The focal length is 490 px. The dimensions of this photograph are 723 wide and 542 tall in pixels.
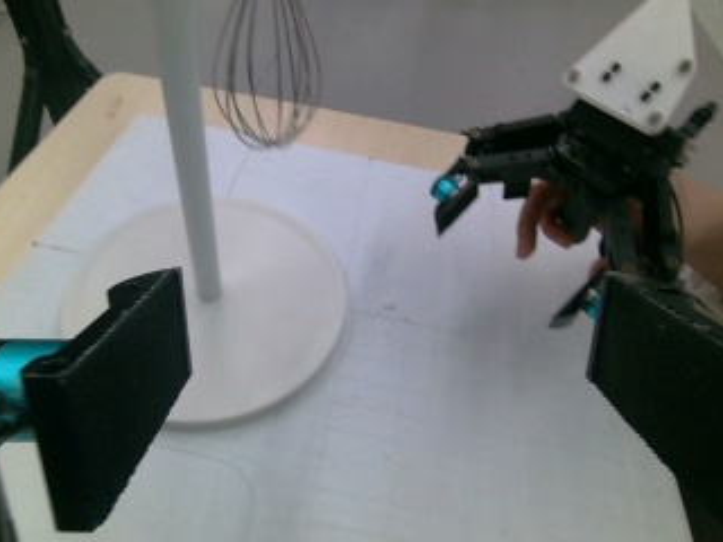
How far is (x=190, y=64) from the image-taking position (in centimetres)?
23.7

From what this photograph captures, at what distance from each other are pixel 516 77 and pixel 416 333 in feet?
6.092

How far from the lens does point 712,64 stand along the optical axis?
233.3 cm

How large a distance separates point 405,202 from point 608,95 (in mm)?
242

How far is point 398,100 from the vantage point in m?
1.716

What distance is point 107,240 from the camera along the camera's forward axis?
379mm

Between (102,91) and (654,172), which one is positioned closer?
(654,172)

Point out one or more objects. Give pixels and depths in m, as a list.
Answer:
- whisk [265, 75]: 1.700 m
- stand [251, 328]: 0.352 m

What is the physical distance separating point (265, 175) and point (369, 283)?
158 millimetres

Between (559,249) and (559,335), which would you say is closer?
(559,335)

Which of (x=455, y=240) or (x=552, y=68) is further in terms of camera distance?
(x=552, y=68)

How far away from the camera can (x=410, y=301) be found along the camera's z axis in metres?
0.406

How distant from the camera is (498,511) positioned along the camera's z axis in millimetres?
311

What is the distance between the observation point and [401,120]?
5.359ft

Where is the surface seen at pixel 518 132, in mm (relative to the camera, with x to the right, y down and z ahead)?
(104, -92, 329)

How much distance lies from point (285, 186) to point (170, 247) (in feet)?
0.430

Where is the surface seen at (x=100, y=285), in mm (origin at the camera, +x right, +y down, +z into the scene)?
(-193, 11, 353)

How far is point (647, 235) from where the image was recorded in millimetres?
281
